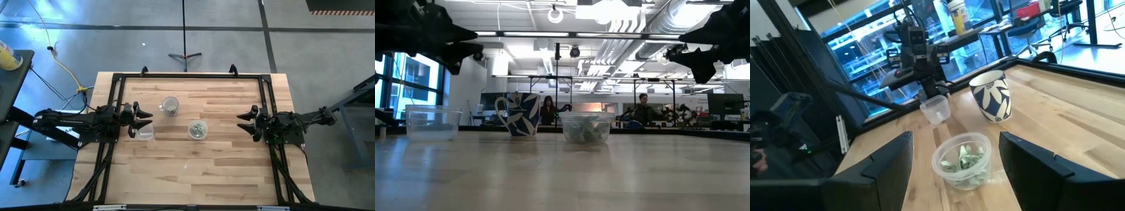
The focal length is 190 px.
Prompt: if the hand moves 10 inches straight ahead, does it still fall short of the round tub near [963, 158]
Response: Nope.

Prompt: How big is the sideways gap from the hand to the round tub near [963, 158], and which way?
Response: Right: 1.2 inches.

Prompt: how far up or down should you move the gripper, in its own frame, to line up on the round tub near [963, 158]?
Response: Down: 5.6 inches.

